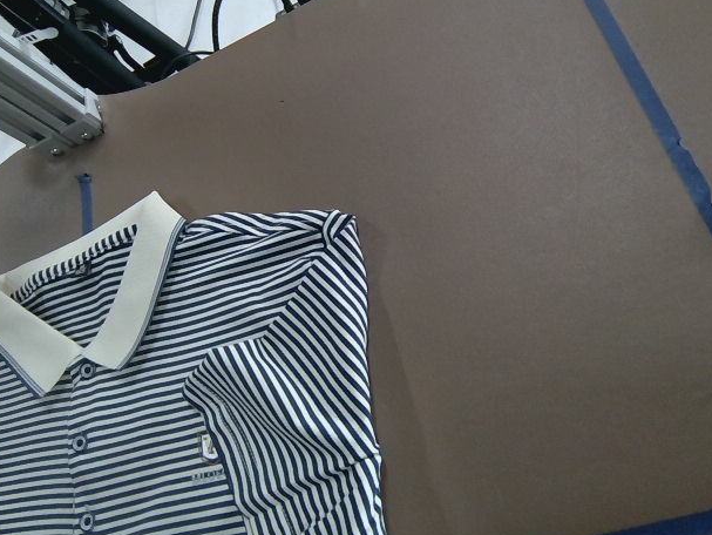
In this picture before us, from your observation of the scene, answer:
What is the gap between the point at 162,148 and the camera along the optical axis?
43.5 centimetres

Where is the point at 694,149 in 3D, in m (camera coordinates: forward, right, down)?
(0.285, 0.180, -0.063)

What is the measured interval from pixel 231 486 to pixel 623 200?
273mm

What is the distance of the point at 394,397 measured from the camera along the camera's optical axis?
0.306 m

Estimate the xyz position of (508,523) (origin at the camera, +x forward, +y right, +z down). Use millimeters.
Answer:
(265, 75, 126)

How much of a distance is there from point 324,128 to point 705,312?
0.256 m

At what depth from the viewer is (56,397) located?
1.285ft

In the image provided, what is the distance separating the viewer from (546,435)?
0.271 meters

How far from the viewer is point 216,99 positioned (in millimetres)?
430

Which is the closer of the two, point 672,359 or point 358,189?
point 672,359

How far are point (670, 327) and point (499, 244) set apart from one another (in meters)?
0.095

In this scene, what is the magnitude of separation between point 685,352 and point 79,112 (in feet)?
1.464

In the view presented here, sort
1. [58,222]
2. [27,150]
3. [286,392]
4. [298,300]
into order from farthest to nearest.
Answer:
[27,150], [58,222], [298,300], [286,392]

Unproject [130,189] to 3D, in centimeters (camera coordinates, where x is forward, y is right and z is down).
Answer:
(43.5, -18.0, -6.2)

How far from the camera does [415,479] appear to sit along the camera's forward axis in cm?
28.8

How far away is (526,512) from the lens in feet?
0.864

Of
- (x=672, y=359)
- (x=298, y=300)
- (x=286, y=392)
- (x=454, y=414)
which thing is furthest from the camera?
(x=298, y=300)

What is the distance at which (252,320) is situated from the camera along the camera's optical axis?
0.351m

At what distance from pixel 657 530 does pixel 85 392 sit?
0.351 meters

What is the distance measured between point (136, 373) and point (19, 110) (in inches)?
8.82

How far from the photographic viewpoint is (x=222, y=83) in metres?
0.432

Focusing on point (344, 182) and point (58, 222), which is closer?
point (344, 182)

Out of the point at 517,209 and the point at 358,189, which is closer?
the point at 517,209
